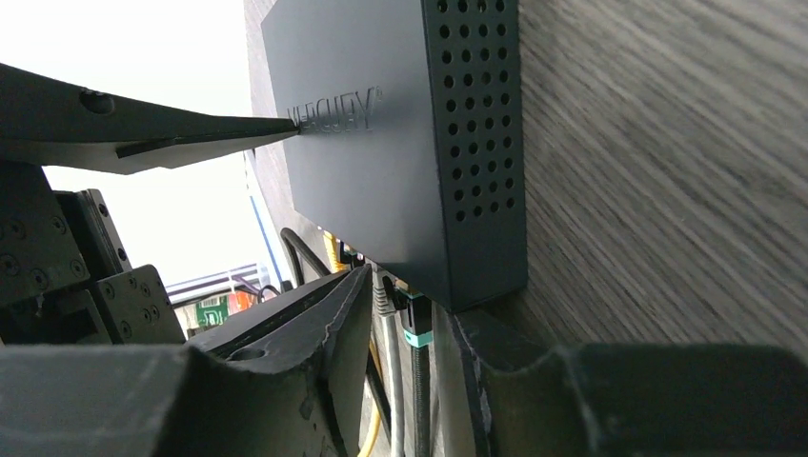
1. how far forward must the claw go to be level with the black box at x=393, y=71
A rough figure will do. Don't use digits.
Eight millimetres.
